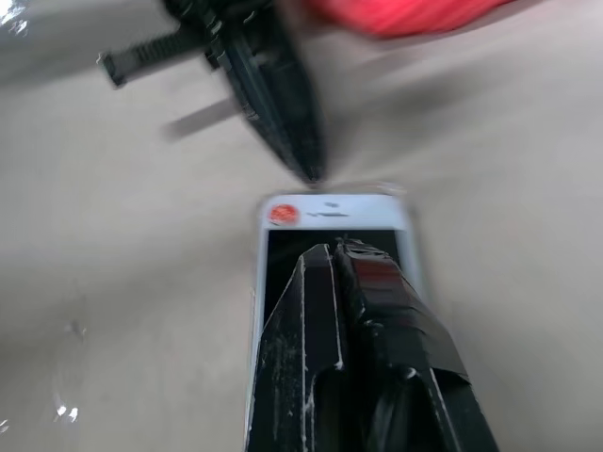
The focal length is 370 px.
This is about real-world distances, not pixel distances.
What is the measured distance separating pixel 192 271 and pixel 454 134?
125mm

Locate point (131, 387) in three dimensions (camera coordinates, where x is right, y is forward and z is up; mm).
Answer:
(-56, 126, -55)

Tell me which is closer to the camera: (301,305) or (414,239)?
(301,305)

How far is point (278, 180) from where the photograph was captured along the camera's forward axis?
0.533 ft

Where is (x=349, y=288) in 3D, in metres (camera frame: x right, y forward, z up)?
(0.010, 0.071, -0.012)

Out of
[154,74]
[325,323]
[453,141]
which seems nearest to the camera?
[325,323]

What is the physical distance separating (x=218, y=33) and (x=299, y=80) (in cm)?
3.7

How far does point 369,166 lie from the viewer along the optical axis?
160 mm

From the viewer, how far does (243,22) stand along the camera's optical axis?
0.149 m

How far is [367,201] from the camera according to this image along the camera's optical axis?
14.7cm

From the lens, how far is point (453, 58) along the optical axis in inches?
7.27

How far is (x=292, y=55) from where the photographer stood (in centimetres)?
15.0

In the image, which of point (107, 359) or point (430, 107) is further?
point (430, 107)

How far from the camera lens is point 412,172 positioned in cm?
15.5

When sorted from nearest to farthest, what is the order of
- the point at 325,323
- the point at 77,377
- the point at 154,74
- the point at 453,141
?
the point at 325,323, the point at 77,377, the point at 453,141, the point at 154,74

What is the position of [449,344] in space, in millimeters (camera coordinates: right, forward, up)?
(26, 63, -20)

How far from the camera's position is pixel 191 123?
0.182 m

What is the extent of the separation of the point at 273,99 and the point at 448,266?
9.1cm

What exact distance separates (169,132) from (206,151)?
2.4 cm

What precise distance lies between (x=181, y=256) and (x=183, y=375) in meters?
0.045

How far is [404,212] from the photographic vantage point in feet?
0.479

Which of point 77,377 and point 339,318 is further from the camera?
point 77,377

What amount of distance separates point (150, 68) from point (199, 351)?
122 mm
